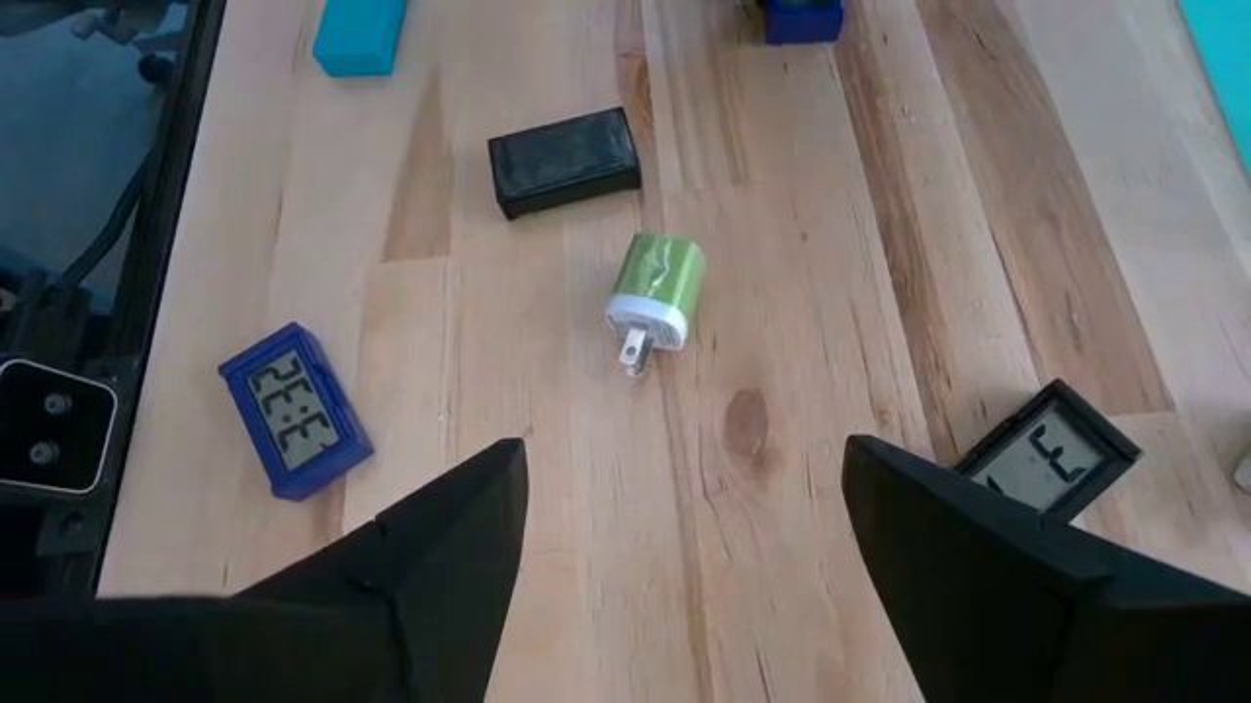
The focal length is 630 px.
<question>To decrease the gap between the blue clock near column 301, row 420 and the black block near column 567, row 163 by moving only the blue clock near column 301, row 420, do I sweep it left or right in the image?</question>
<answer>right</answer>
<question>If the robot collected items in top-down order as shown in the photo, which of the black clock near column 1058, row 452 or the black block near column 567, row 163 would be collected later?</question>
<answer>the black clock</answer>
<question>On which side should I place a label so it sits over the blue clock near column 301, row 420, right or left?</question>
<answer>left</answer>
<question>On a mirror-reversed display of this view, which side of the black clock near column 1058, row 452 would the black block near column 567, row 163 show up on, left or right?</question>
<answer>right</answer>
